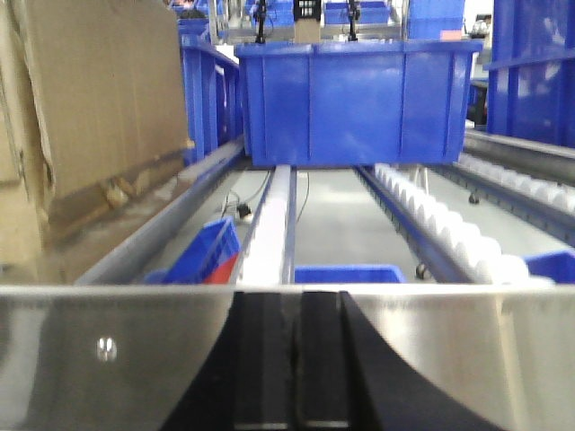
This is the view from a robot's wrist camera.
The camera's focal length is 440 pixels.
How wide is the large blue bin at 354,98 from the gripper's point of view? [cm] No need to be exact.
18cm

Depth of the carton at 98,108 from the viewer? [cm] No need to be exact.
32cm

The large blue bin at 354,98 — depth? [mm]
661mm

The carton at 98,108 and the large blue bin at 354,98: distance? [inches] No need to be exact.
17in

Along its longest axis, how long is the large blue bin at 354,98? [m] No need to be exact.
0.34m

